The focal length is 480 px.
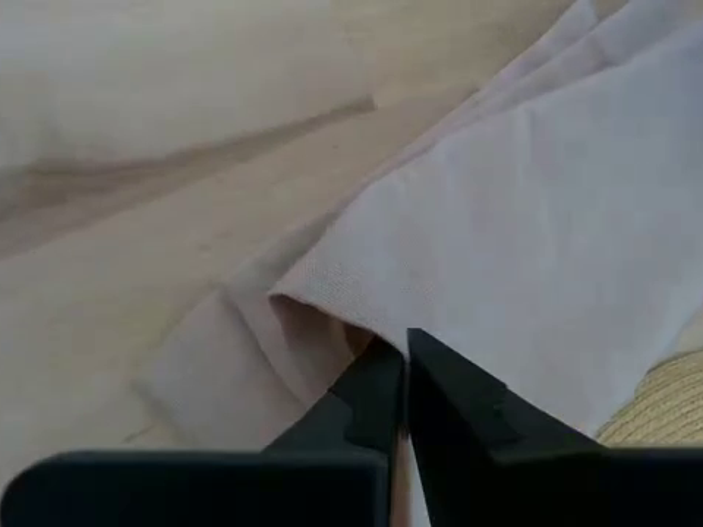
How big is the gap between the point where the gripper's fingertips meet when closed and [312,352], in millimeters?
37

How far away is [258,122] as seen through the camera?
0.146 meters

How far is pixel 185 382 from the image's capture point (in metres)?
0.130

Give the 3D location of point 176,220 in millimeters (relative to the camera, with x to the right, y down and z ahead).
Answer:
(-49, -12, 134)

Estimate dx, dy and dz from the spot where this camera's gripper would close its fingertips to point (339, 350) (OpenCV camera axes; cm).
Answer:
(-1.5, 0.5, 3.0)

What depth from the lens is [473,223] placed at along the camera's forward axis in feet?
0.530

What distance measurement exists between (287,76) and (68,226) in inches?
3.07

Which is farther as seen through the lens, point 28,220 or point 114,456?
point 28,220

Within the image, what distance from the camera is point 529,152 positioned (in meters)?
0.173

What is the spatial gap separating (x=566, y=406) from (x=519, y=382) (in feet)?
0.078

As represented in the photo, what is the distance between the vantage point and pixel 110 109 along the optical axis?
0.131 metres

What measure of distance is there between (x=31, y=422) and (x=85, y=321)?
1.06 inches

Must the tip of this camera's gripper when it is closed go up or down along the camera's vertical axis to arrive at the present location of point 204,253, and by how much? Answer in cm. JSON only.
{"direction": "up", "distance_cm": 2.3}

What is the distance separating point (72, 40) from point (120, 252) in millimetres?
60

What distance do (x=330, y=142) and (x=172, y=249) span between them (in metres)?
0.060

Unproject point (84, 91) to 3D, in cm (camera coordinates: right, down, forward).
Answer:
(-7.2, -4.7, 12.9)

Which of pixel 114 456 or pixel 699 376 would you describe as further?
pixel 699 376

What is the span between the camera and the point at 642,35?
0.207 metres

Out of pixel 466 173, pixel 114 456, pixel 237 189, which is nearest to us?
pixel 114 456

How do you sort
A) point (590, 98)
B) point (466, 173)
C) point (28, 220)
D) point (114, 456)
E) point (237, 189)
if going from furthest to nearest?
point (590, 98) > point (466, 173) > point (237, 189) > point (28, 220) > point (114, 456)

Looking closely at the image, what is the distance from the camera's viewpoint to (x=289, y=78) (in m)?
0.151

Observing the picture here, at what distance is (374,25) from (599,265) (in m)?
0.124

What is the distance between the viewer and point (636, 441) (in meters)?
0.188

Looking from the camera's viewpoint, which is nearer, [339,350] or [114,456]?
[114,456]

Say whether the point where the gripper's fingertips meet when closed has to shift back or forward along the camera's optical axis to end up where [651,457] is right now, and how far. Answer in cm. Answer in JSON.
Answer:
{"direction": "back", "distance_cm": 7.5}

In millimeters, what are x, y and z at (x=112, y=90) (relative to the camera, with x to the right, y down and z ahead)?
(-66, -48, 132)

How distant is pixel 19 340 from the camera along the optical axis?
117 mm
